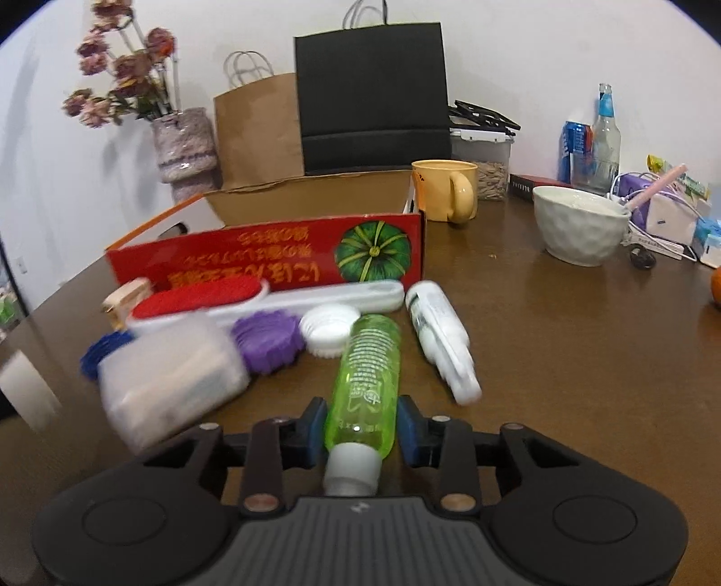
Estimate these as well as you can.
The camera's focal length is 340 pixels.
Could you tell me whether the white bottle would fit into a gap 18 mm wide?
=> No.
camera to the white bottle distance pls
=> 187 mm.
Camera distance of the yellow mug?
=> 416 mm.
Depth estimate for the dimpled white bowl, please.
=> 273 mm.
